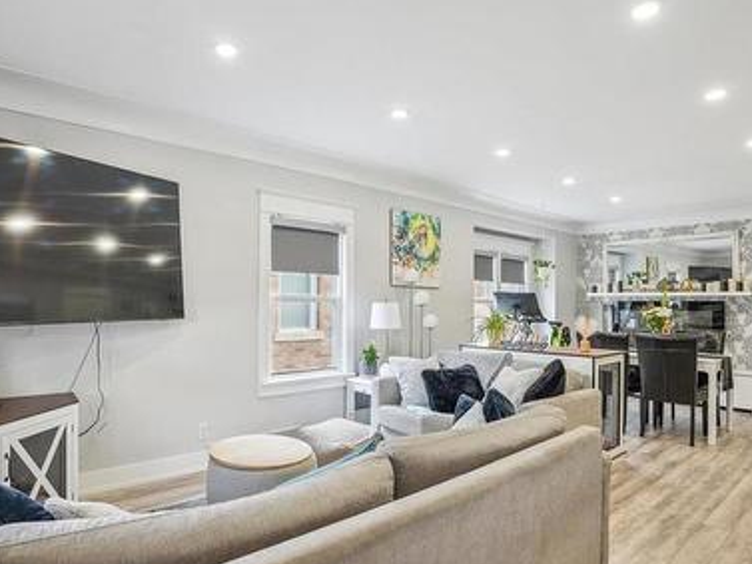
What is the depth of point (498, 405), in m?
2.11
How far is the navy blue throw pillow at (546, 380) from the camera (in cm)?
282.2
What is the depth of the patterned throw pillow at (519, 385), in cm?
303.1
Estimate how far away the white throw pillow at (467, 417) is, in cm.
209.5
